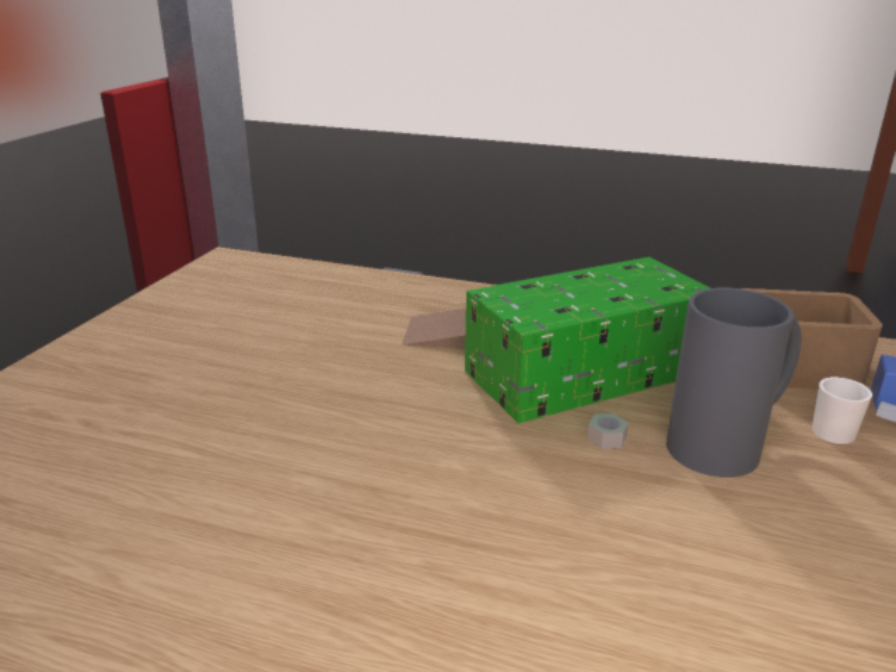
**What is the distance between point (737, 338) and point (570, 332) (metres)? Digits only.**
0.126

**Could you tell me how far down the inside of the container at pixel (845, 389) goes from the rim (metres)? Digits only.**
0.033

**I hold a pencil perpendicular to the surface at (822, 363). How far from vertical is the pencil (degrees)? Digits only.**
90

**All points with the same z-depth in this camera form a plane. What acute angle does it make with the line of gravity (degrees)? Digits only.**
27

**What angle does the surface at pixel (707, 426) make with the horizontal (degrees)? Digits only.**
90

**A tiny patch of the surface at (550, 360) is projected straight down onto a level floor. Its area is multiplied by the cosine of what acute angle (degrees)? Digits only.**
90

